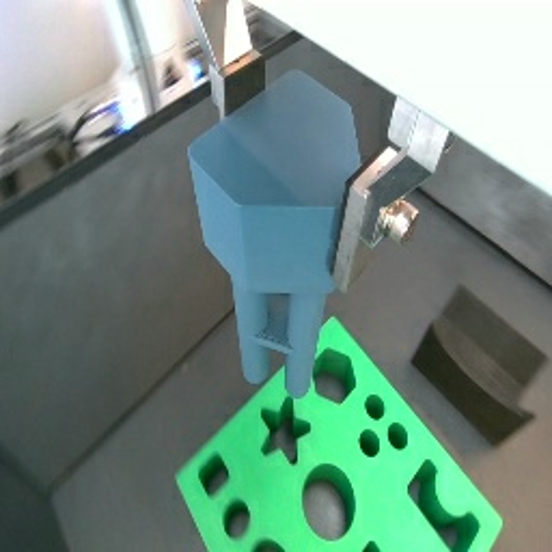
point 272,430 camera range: 409 millimetres.
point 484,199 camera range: 539 millimetres.
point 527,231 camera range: 508 millimetres.
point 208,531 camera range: 322 millimetres.
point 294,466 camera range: 347 millimetres.
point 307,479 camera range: 354 millimetres.
